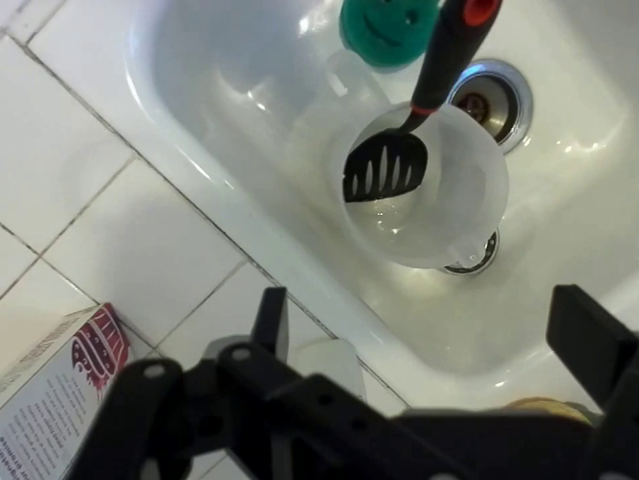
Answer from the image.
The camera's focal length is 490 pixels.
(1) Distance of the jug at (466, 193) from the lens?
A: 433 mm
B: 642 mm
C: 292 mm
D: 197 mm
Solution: A: 433 mm
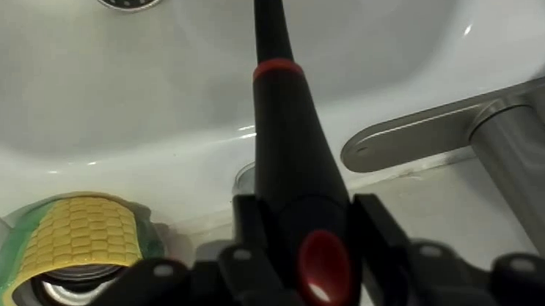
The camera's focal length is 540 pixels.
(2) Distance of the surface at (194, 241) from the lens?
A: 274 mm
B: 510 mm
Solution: B: 510 mm
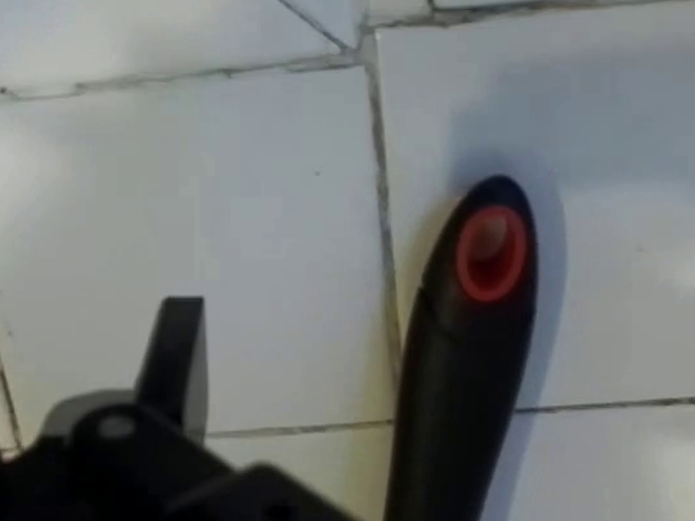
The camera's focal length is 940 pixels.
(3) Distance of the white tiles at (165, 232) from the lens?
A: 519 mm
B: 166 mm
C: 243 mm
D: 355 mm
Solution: C: 243 mm
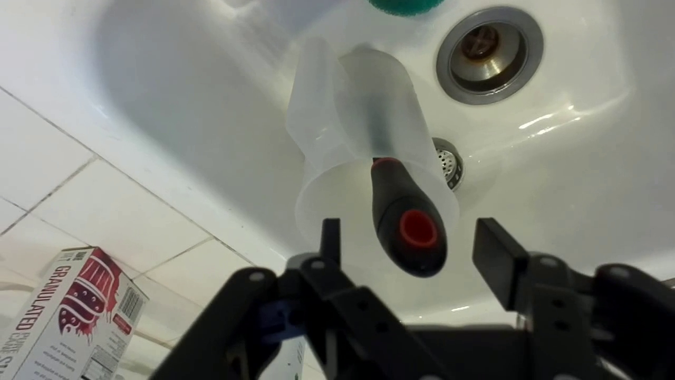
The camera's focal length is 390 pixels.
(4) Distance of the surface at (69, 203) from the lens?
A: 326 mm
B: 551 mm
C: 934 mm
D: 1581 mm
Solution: A: 326 mm
